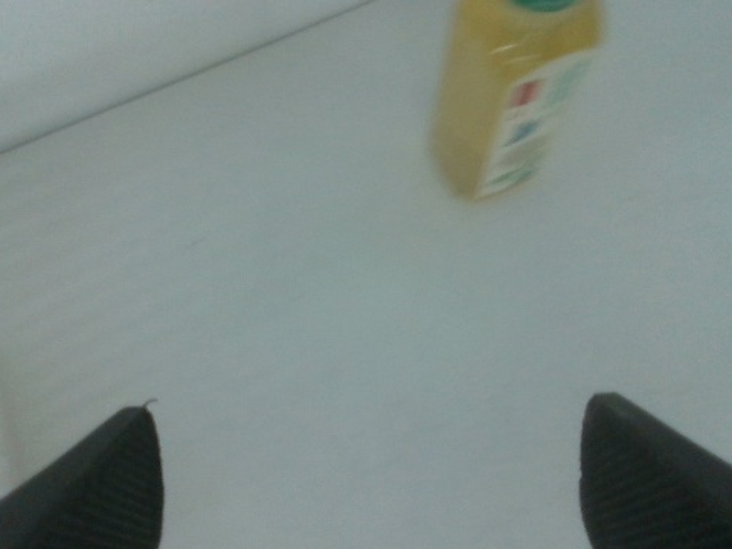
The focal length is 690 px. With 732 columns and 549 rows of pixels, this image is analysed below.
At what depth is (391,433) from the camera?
1.235ft

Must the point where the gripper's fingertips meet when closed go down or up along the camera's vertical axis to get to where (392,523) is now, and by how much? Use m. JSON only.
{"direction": "down", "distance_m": 0.098}

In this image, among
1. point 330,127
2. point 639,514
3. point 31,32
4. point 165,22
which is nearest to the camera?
point 639,514

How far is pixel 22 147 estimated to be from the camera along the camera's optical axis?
0.449 meters

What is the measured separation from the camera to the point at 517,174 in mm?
410

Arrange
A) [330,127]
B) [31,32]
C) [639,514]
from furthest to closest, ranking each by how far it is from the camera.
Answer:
1. [330,127]
2. [31,32]
3. [639,514]

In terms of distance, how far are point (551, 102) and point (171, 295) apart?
9.36 inches

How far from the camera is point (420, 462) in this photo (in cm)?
37.0

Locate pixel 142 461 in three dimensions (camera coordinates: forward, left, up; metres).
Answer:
(0.108, 0.035, -0.029)

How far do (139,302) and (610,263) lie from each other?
0.279 m

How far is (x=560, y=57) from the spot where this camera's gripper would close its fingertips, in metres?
0.247

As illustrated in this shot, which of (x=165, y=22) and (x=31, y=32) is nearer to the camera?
(x=31, y=32)

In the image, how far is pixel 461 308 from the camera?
0.401 m

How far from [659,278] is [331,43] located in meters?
0.261

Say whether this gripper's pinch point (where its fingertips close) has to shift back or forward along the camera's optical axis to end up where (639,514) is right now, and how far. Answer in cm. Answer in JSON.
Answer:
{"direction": "back", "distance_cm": 2.0}

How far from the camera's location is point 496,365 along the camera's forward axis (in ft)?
1.273

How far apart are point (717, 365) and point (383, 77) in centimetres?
26.9

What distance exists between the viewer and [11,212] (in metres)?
0.434

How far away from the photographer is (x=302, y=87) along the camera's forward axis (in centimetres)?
46.3

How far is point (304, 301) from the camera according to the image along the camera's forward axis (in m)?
0.406

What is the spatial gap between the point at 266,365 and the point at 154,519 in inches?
11.00

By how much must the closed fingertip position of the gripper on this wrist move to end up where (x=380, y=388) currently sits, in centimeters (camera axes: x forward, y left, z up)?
(26.6, -0.7, -3.2)

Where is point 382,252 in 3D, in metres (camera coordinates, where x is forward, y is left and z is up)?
(0.416, -0.010, 0.013)

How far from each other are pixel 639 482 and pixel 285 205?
13.75 inches

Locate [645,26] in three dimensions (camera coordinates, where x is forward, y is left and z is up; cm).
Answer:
(47.3, -18.8, 16.7)

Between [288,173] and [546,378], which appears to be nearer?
[546,378]

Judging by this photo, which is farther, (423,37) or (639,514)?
(423,37)
